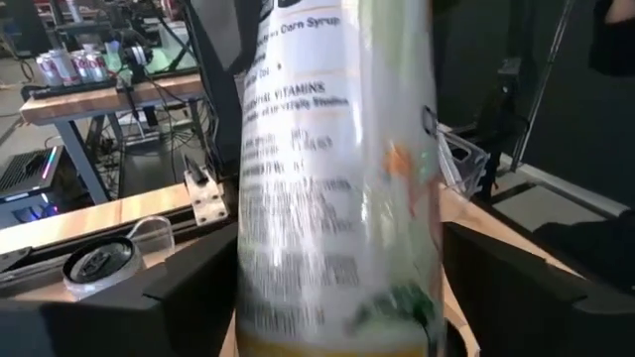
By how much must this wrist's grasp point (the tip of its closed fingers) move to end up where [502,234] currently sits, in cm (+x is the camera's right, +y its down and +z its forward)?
(26.9, 6.3, 37.8)

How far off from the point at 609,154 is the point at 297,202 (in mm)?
2179

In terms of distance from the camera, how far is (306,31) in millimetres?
77

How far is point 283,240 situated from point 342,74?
3.9 centimetres

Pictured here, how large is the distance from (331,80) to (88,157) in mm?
1611

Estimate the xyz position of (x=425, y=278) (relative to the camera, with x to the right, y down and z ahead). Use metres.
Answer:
(0.023, 0.021, 0.070)

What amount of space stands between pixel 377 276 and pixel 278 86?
0.161 feet

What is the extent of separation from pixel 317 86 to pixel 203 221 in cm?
48.6

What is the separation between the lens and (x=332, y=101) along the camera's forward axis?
72mm

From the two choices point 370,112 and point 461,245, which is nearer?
point 370,112

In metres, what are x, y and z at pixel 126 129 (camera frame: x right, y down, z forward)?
(-1.534, -0.411, 2.533)

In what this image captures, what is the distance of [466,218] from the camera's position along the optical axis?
20.56 inches

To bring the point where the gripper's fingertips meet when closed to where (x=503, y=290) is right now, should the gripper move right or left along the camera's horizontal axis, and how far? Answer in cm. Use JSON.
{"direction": "right", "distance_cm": 3.3}

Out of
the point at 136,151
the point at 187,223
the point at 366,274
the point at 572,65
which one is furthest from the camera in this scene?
the point at 136,151

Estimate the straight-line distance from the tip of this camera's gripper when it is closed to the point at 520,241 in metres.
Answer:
0.470

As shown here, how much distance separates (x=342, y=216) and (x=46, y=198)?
1672 mm

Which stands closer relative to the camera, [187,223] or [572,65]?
[187,223]

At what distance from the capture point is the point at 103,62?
1.379 meters

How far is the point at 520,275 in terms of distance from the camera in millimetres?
70

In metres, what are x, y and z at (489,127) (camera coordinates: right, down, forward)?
(0.388, -0.123, 0.729)

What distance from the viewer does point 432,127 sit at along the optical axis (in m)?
0.079

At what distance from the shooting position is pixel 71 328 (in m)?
0.040

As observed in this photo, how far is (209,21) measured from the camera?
9.5 cm

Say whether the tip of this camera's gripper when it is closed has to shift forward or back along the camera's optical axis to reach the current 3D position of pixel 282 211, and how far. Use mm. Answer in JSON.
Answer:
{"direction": "back", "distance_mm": 37}

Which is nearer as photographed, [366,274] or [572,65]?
[366,274]

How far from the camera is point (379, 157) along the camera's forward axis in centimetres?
7.0

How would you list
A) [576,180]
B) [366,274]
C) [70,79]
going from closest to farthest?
[366,274]
[70,79]
[576,180]
